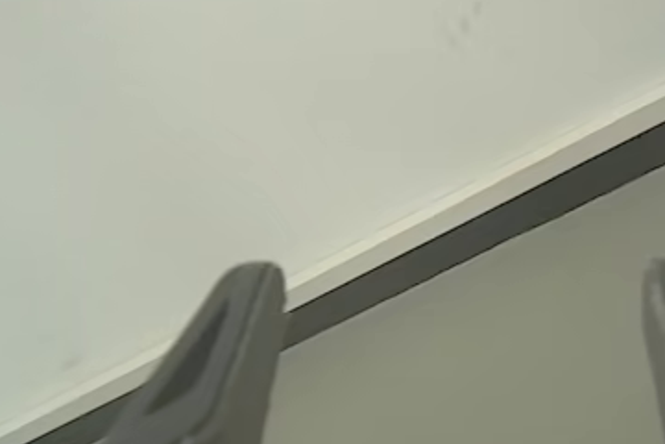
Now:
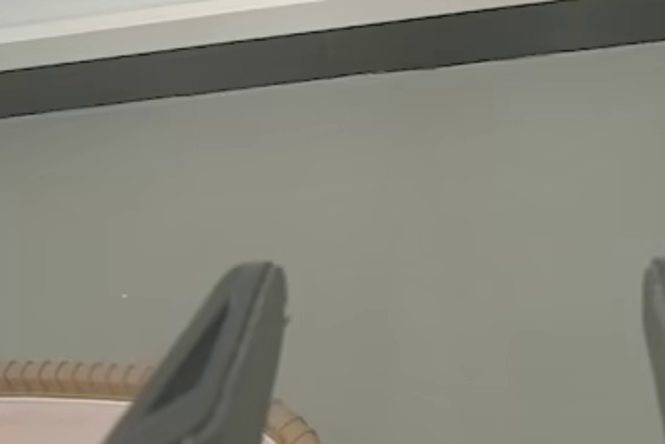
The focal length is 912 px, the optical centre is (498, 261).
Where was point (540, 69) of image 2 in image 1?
[636, 189]
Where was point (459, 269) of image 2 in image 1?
[621, 355]
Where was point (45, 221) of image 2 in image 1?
[326, 417]
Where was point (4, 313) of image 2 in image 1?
out of view
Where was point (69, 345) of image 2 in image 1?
out of view
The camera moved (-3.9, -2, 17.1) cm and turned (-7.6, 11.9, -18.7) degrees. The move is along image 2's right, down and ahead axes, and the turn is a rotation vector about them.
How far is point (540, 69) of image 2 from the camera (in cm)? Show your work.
Match in image 1: (636, 189)
Lens distortion: small
With the camera's turn undone = (636, 189) rotated by (7.6, -11.9, 18.7) degrees = (485, 87)
Shift in x = 485 - 540 = -55 px
Pixels from centre = 485 - 498 = -13 px
Depth = (focal length * move right - pixels from centre * move ahead) / shift = (912 * (-3.9) - (-13) * 17.1) / (-55) = (-3556.8 - (-222.3)) / (-55) = -3334.5 / (-55) = 60.6 cm
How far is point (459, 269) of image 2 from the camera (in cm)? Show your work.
Match in image 1: (621, 355)
Lens distortion: small
With the camera's turn undone = (621, 355) rotated by (7.6, -11.9, 18.7) degrees = (417, 239)
Shift in x = 417 - 459 = -42 px
Pixels from centre = 417 - 498 = -81 px
Depth = (focal length * move right - pixels from centre * move ahead) / shift = (912 * (-3.9) - (-81) * 17.1) / (-42) = (-3556.8 - (-1385.1)) / (-42) = -2171.7 / (-42) = 51.7 cm
